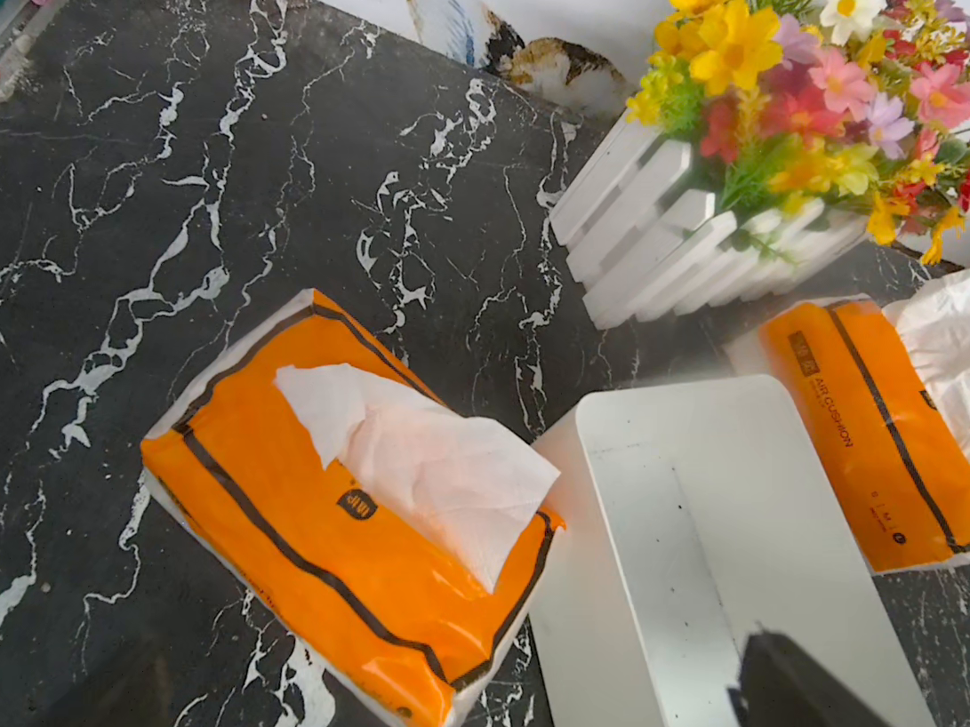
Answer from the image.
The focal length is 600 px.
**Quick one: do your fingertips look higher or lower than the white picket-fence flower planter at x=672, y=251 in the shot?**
lower

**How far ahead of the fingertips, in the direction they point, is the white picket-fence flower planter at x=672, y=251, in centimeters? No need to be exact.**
about 25 centimeters

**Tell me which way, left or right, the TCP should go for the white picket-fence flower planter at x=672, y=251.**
right

